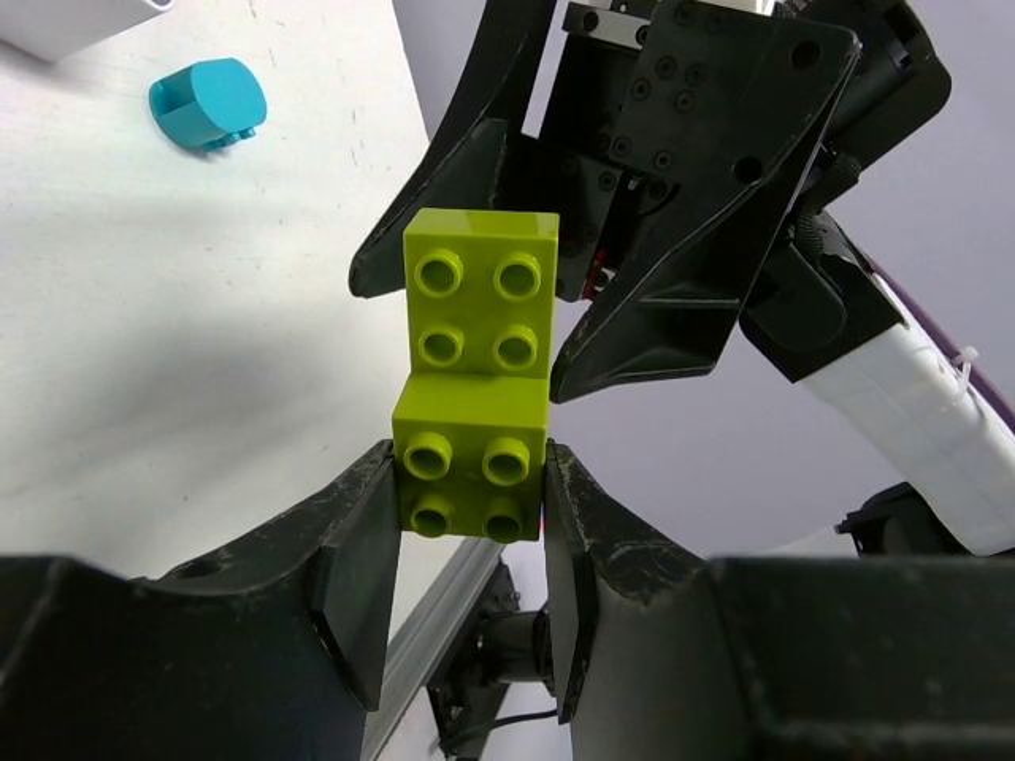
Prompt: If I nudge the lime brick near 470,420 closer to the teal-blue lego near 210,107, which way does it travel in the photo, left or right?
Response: Left

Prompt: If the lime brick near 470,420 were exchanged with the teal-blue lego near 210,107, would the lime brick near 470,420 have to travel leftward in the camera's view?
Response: Yes

